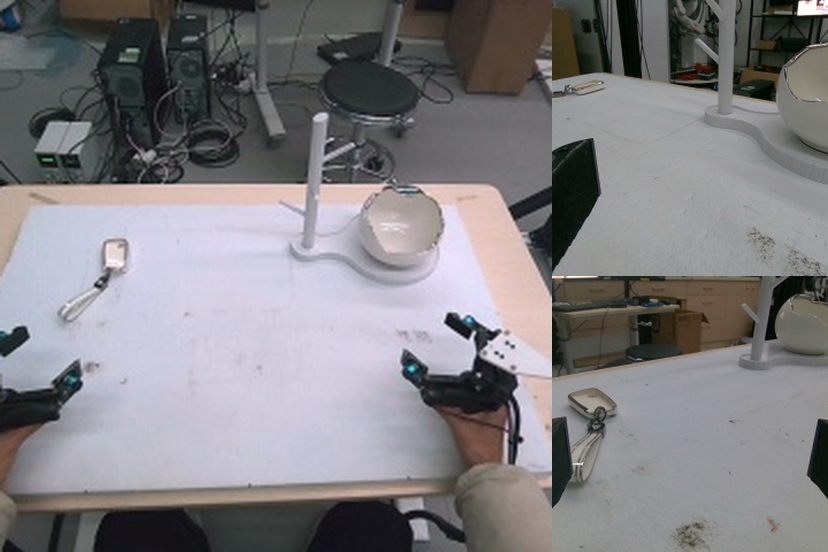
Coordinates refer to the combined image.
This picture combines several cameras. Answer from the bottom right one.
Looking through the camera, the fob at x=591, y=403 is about 295 mm away.
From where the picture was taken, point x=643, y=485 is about 194 mm away.
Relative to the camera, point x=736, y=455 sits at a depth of 236 mm.
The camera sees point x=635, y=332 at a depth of 1972 mm.
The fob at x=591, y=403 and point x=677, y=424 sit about 110 mm from each other.
